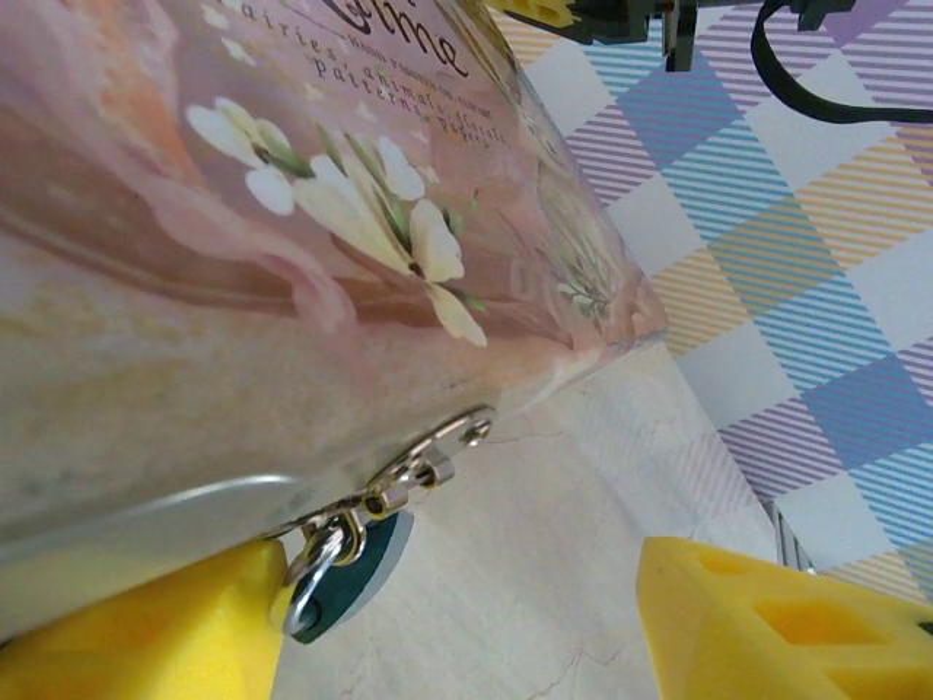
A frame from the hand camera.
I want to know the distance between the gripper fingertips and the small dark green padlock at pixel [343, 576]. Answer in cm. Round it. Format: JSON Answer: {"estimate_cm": 2}
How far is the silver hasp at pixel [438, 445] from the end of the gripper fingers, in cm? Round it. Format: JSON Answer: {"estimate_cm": 2}
